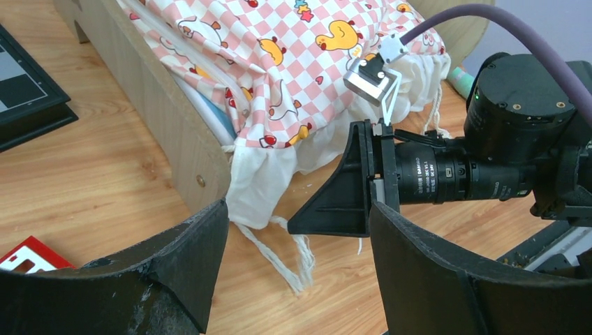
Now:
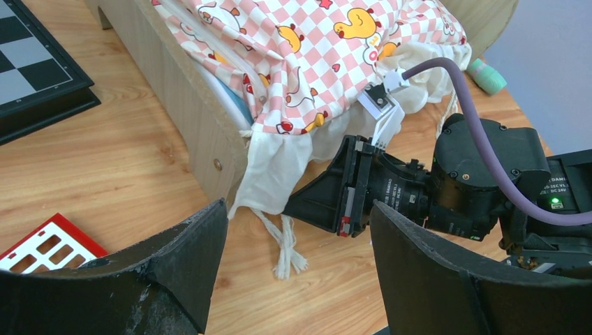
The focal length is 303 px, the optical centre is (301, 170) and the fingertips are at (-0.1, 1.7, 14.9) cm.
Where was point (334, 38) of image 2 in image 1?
[316, 51]
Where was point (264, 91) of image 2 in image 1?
[247, 105]
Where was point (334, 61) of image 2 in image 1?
[317, 73]
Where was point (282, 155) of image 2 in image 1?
[266, 169]
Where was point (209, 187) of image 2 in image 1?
[193, 203]
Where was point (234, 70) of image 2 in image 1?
[216, 84]
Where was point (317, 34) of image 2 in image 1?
[300, 47]
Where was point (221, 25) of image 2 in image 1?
[202, 39]
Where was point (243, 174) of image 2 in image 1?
[227, 189]
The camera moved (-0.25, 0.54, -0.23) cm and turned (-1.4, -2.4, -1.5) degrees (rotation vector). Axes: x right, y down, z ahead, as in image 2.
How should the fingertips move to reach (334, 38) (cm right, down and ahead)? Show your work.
Match in image 1: (316, 51)
Lens distortion: small
Without the rotation = (316, 51) rotated by (1.4, 2.4, 1.5) degrees = (332, 43)
Parallax in y = 43 - 38 = 5 px, too small to triangulate
Depth by eye: about 33.0 cm
Right of the camera = (x - centre x) * depth / focal length = (334 - 301) * 33.0 / 303 = 3.6 cm
Down from the camera = (y - centre y) * depth / focal length = (38 - 170) * 33.0 / 303 = -14.4 cm
From the fingertips = (right, down, depth) - fingertips = (3.6, -14.4, 33.0) - (-0.1, 1.7, 14.9) = (3.7, -16.1, 18.1) cm
Between the fingers? no
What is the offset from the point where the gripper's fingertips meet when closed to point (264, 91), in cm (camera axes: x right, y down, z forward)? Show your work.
Match in image 1: (247, 105)
Lens distortion: small
Without the rotation = (247, 105) rotated by (1.4, 2.4, 1.5) degrees = (262, 96)
Parallax in y = 96 - 91 = 5 px, too small to triangulate
Depth by eye: about 31.4 cm
Right of the camera = (x - centre x) * depth / focal length = (264 - 301) * 31.4 / 303 = -3.8 cm
Down from the camera = (y - centre y) * depth / focal length = (91 - 170) * 31.4 / 303 = -8.2 cm
From the fingertips = (right, down, depth) - fingertips = (-3.8, -8.2, 31.4) - (-0.1, 1.7, 14.9) = (-3.7, -9.9, 16.5) cm
Between the fingers? no
